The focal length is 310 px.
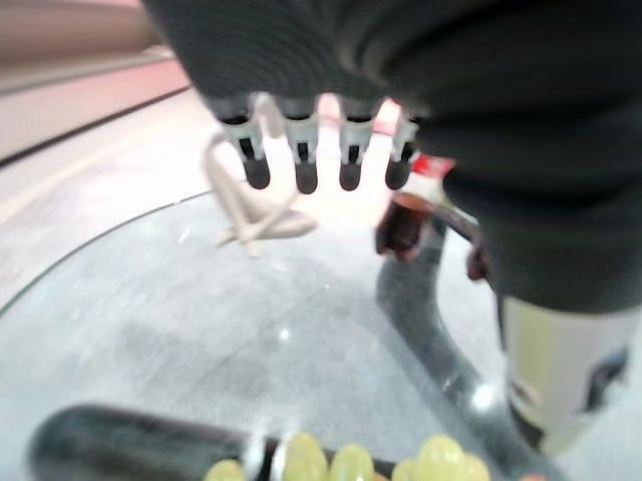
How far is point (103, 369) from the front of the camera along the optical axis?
0.209 meters

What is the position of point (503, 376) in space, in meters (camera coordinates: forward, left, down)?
(0.273, -0.151, 0.102)

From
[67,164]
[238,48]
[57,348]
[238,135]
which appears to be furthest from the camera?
[67,164]

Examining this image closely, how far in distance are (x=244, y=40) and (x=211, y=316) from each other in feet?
0.752

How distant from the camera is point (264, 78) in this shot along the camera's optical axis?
7.9cm

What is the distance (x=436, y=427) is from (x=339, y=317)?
11.4 centimetres

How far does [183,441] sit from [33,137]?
5.073 feet

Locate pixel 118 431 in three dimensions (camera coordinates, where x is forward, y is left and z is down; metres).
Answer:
(0.183, 0.123, 0.101)

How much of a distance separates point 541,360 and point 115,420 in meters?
0.227

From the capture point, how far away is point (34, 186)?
97.1 centimetres

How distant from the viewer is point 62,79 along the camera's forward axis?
1217mm

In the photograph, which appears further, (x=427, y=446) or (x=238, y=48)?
(x=427, y=446)

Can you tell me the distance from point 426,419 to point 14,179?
1.353 m

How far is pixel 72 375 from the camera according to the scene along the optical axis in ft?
0.659

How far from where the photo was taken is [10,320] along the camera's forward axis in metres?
0.216

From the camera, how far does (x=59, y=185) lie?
1.002 metres

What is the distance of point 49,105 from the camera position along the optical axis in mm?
1202

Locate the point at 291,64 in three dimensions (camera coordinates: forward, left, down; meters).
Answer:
(0.073, 0.009, -0.045)

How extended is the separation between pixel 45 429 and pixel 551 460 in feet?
1.088

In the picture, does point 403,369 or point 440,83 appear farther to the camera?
point 403,369

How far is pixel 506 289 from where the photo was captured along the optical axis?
108 millimetres

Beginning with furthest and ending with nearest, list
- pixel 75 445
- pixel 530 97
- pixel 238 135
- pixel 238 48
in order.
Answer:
pixel 75 445 > pixel 238 135 > pixel 238 48 > pixel 530 97

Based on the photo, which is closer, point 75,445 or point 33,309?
point 75,445
